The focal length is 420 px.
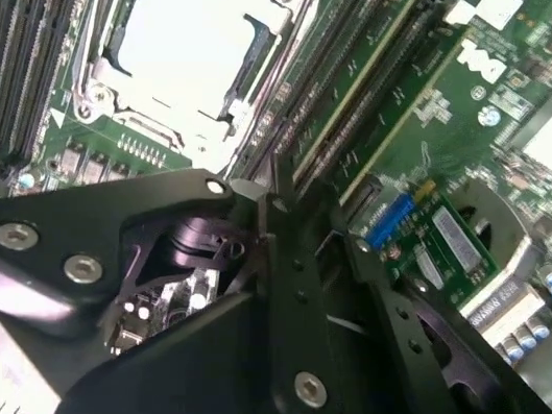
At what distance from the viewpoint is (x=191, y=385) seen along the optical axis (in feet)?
0.21

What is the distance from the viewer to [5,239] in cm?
6.8

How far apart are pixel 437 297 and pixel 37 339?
102 millimetres

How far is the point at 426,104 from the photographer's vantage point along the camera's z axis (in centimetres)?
17.1

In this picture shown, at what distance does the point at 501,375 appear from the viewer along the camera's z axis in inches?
3.83

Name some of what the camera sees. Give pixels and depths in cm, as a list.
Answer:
- processor socket [187,40]: 15.3 cm

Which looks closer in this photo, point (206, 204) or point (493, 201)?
point (206, 204)

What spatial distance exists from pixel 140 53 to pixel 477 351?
14.9 cm

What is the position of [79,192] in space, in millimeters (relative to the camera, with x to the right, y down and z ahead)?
(-42, -3, 87)

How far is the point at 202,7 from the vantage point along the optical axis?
0.15m

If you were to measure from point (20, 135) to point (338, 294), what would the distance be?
6.07 inches

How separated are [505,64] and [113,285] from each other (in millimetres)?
165

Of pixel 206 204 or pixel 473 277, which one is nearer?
pixel 206 204

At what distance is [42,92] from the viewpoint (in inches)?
6.70

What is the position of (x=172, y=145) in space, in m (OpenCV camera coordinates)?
(-0.045, -0.027, 0.178)

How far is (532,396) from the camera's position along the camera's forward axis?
0.09m

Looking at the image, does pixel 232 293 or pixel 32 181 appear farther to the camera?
pixel 32 181

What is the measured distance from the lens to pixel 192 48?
0.507 feet
